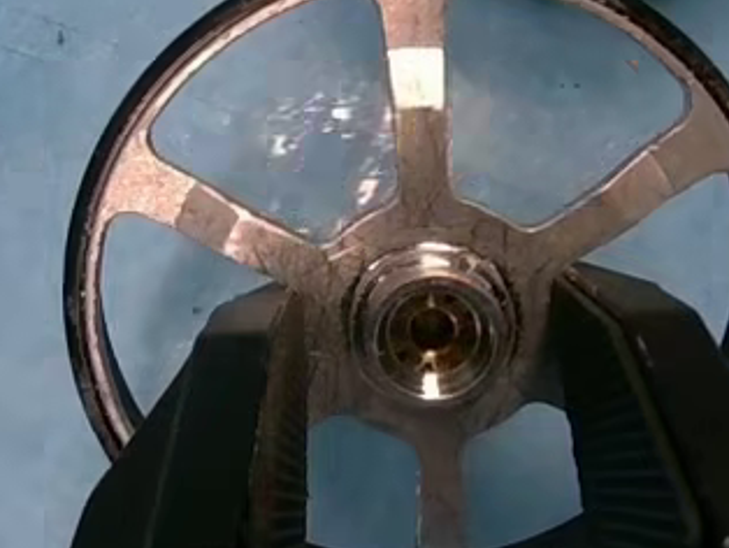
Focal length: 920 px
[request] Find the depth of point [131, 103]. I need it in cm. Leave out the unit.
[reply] 9.2
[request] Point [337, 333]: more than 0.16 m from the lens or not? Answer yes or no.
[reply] no
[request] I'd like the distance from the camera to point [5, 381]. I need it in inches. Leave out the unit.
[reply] 6.0
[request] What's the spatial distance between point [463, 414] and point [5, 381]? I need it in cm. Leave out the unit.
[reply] 9.0
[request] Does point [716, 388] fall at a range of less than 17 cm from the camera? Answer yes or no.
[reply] yes
